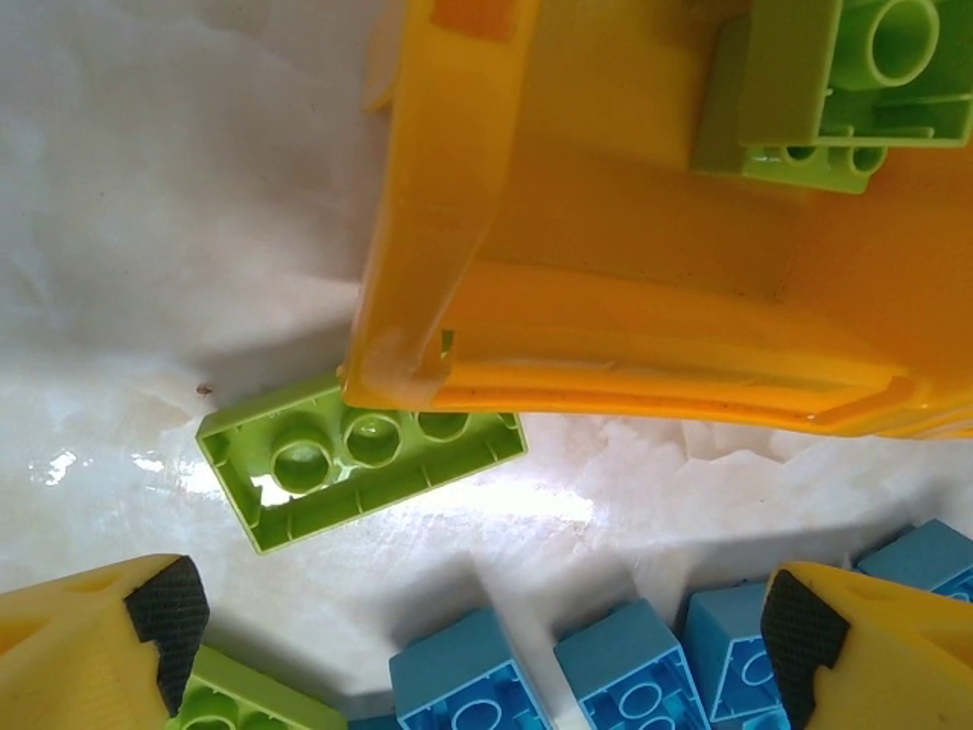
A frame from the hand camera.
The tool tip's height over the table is 56 millimetres.
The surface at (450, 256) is 70 millimetres above the table.
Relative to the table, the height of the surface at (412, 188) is 76 millimetres.
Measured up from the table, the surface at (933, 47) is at 44 millimetres.
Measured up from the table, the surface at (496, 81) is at 78 millimetres.
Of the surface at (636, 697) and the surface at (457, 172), the surface at (457, 172) is higher.
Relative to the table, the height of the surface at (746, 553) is 0 millimetres.
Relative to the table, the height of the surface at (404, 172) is 76 millimetres.
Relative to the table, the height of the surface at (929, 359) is 46 millimetres.
